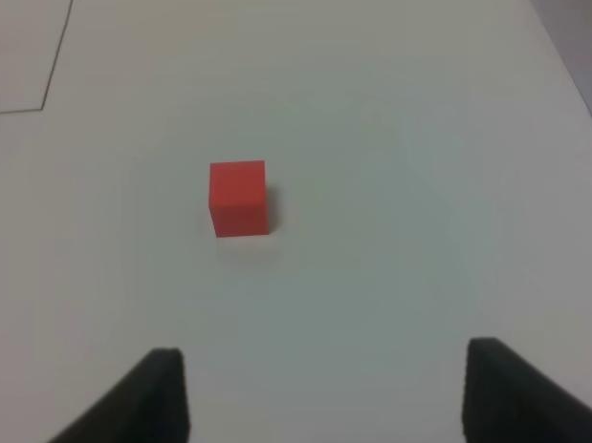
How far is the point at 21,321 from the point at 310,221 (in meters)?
0.208

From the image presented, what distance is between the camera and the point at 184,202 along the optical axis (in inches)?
17.45

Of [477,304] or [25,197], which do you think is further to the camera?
[25,197]

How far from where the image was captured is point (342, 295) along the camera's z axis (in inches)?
15.35

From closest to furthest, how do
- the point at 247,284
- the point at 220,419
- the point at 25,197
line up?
1. the point at 220,419
2. the point at 247,284
3. the point at 25,197

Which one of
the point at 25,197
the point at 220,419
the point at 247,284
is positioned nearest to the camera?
the point at 220,419

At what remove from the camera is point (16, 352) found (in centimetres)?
37.1

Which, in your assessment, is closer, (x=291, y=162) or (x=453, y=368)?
(x=453, y=368)

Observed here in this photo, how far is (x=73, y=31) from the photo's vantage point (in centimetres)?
57.5

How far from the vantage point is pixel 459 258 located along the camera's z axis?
0.405m

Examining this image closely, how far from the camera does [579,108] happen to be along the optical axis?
0.494 m

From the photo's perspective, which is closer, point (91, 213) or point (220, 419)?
point (220, 419)

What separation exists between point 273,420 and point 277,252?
0.394 feet

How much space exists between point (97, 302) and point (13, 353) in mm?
58

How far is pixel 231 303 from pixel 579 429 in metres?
0.319

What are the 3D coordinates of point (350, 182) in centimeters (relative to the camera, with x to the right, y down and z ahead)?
(4.3, -3.0, 45.1)

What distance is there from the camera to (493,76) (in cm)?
52.3

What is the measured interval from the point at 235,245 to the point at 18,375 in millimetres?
161

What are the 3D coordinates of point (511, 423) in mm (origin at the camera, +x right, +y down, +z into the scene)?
(35, 33, 95)

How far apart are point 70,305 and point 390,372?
216 mm

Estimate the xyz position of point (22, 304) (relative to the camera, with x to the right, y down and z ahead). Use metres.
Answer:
(-0.185, 0.056, 0.393)

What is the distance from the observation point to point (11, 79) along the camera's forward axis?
0.530 meters

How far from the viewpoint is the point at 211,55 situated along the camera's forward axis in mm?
550
